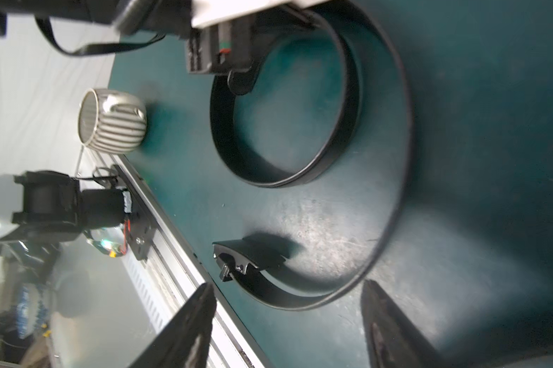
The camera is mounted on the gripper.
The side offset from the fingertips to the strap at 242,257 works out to three centimetres to the left.
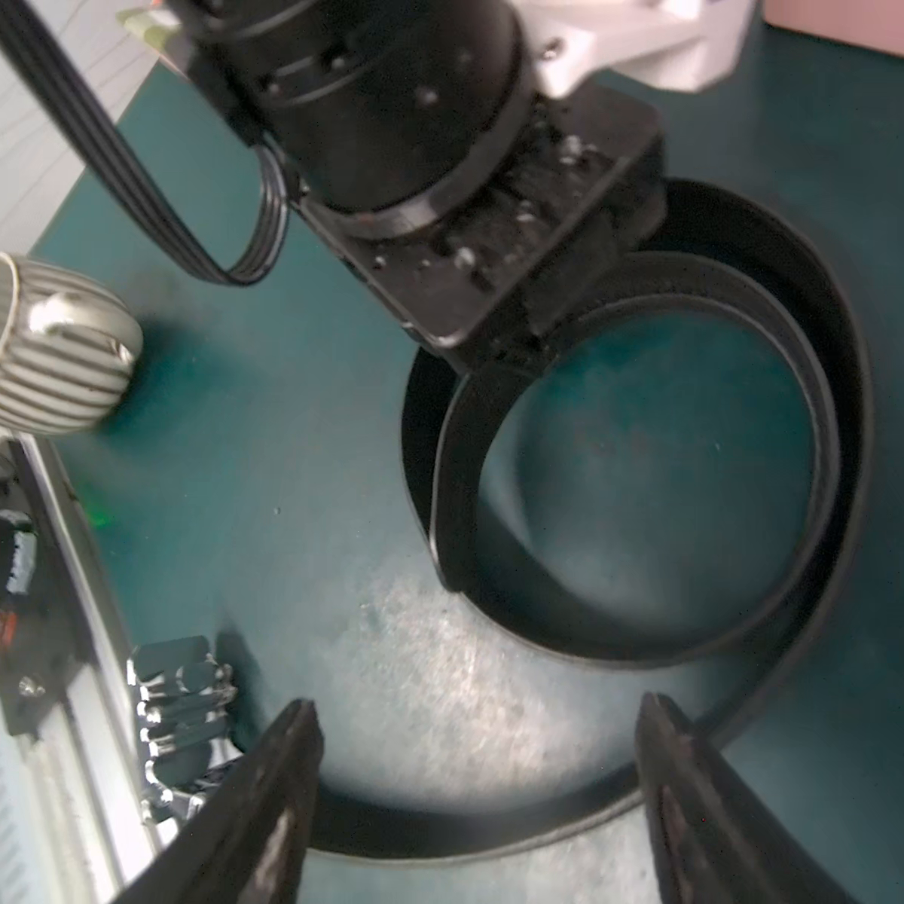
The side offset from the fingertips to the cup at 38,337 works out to twenty-five centimetres to the left.
